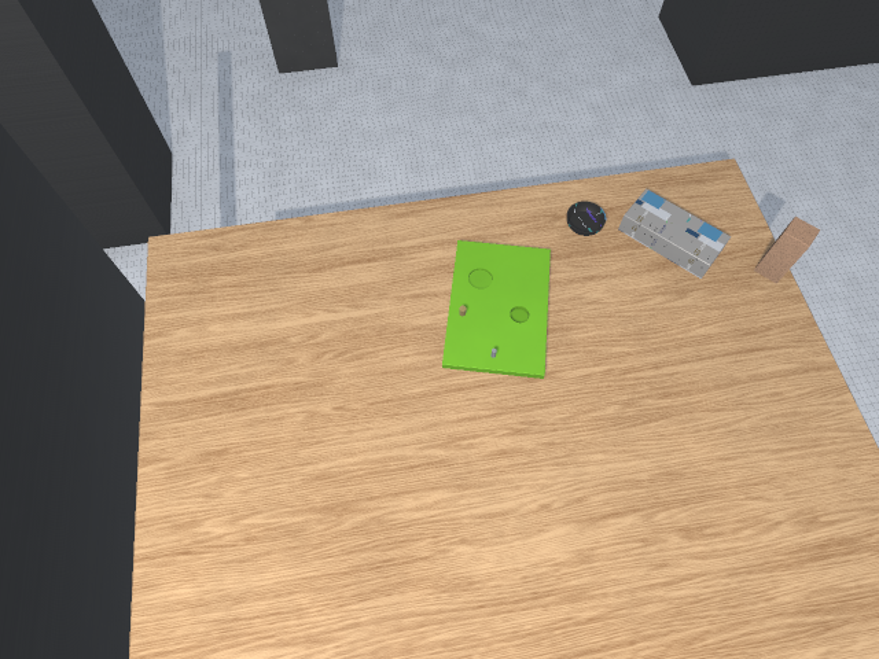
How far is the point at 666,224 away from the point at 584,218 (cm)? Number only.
10.6
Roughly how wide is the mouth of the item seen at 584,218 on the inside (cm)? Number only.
5.0
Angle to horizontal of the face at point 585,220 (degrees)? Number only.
1
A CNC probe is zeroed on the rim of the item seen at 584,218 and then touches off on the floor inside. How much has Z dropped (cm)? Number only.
1.3
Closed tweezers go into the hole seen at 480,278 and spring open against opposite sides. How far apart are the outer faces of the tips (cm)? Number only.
3.1
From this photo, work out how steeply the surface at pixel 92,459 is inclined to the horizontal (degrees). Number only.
90
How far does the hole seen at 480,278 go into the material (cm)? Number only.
0.4
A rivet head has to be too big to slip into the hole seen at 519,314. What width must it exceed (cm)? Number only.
2.4
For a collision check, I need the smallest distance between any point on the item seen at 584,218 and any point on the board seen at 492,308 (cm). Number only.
4.4
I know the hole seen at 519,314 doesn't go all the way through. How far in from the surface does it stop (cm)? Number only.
0.9
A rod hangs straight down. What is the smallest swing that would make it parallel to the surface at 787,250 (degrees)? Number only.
0
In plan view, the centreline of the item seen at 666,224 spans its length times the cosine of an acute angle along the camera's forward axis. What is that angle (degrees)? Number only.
51
